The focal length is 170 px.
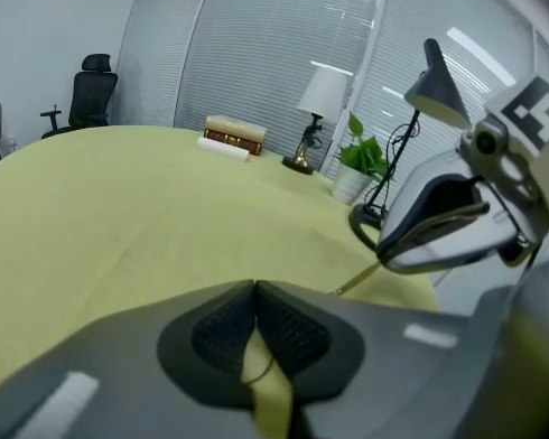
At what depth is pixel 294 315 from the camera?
0.245 ft

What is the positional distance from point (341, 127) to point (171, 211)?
85.6 centimetres

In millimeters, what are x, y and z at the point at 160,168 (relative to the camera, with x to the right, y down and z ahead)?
(-218, -95, 270)

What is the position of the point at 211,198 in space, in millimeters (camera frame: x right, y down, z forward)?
(-99, -32, 251)

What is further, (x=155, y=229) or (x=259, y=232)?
(x=259, y=232)

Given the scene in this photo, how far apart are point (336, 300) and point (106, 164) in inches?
15.16

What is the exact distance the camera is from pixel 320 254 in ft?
0.773

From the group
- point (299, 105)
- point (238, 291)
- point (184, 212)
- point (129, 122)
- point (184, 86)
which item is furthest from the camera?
point (129, 122)

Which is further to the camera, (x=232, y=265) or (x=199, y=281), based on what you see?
(x=232, y=265)

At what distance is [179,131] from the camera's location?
559 mm

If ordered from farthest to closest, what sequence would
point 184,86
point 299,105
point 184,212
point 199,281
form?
point 184,86 → point 299,105 → point 184,212 → point 199,281

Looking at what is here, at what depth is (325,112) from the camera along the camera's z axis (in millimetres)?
487

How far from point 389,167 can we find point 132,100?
75.26 inches

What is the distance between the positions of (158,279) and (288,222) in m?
0.201

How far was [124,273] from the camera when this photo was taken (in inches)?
4.30

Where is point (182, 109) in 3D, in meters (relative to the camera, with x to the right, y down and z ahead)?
(-0.632, -0.763, 0.909)

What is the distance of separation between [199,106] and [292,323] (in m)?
1.212

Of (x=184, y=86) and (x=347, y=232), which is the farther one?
(x=184, y=86)

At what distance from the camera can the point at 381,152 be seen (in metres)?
0.394

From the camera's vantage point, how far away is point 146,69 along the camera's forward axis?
0.811 m

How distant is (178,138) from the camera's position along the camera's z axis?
0.472 metres

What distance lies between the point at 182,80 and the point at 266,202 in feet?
3.948

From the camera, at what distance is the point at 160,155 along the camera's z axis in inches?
12.55
